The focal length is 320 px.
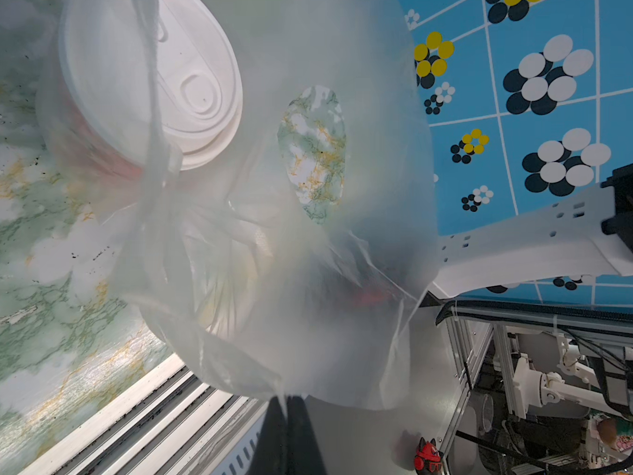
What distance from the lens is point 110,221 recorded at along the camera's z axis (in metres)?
0.27

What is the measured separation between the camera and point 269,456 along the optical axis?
0.07 meters

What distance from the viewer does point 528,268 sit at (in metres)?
0.32

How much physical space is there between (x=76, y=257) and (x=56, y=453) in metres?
0.15

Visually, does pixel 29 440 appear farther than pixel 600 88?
No

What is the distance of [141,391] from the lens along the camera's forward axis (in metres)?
0.29

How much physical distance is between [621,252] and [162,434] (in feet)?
1.38

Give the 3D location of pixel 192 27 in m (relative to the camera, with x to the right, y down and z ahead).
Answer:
(-0.065, -0.101, 0.155)

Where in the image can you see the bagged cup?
[151, 68]

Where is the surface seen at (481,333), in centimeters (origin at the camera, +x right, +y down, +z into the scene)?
(51.2, 28.6, 107.3)

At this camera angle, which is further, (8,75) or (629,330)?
(629,330)

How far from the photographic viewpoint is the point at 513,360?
4.003ft

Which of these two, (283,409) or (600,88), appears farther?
(600,88)

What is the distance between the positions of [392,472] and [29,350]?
64.5 centimetres

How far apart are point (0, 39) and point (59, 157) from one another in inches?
3.51

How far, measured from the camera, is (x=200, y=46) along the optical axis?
15.9 centimetres

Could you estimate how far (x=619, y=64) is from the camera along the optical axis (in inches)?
20.60

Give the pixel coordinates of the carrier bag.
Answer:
(301,263)

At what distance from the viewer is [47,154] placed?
9.28 inches
